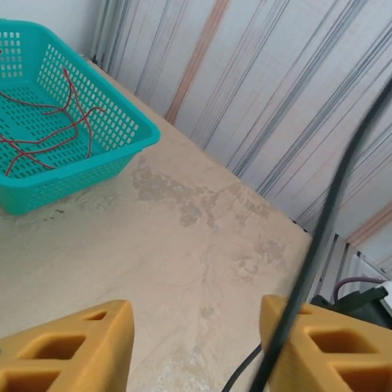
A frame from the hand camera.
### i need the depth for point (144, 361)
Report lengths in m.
I'd say 0.37 m.

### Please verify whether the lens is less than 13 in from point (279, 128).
No.

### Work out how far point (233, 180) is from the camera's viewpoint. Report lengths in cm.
It's about 69 cm away.

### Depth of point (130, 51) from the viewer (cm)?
About 79 cm from the camera.

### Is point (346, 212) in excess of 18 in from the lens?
Yes.

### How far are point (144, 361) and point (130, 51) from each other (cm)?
Around 71 cm.

